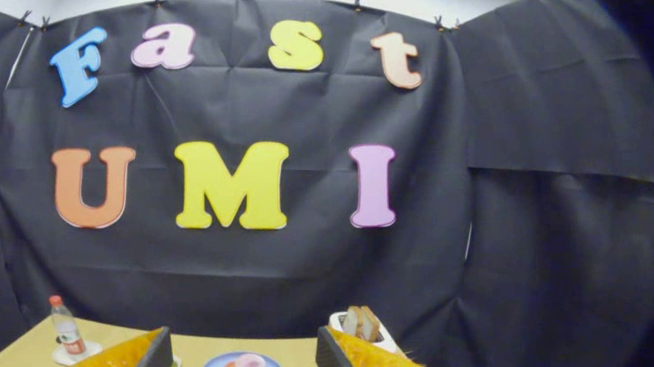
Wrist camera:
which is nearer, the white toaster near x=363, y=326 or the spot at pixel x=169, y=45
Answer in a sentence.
The white toaster near x=363, y=326 is in front.
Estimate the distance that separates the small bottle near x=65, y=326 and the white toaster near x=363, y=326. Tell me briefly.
Somewhere around 69.9 centimeters.
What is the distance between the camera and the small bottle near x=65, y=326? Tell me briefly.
Estimated at 36.5 centimeters.
